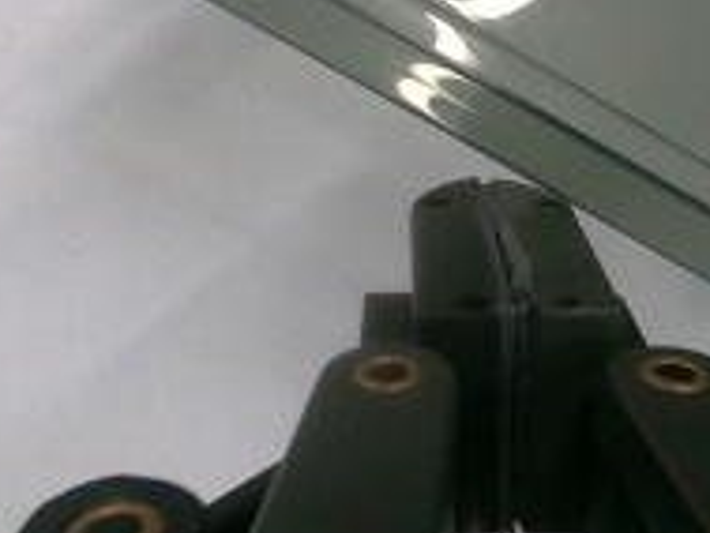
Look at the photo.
[request] the depth at the spot at pixel <471, 377>? Tell me briefly.
[reply] Maybe 3.3 inches.
[request] Estimate how far from the lens the spot at pixel <441, 335> is. Tell me briefly.
[reply] 3.3 inches from the camera.
[request] What depth would a depth sensor at the camera report for the spot at pixel <223, 46>? Tell me briefly.
[reply] Somewhere near 5.3 inches.
[request] So how far away from us is the spot at pixel <572, 332> in this picture? Tell me briefly.
[reply] 3.3 inches.
[request] Find the depth of the spot at pixel <377, 197>. Tell me briefly.
[reply] Approximately 4.9 inches.
